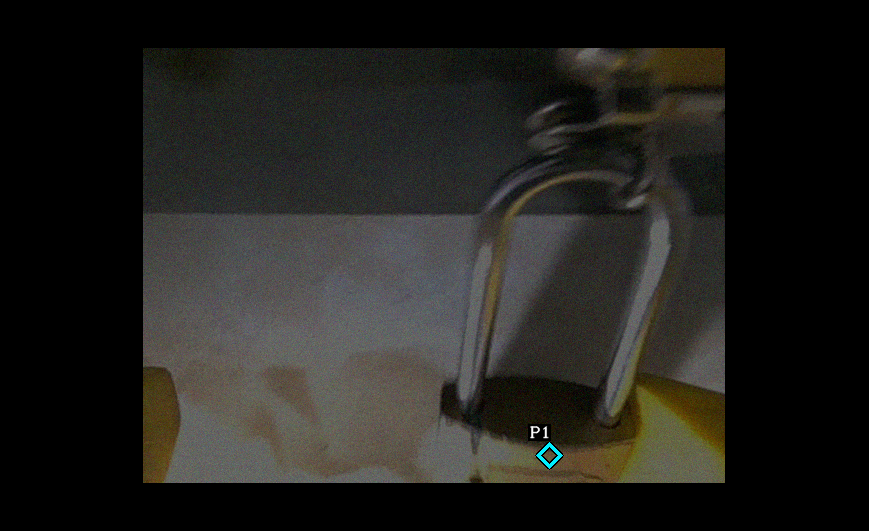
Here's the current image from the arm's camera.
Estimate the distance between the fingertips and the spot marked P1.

0.027 m

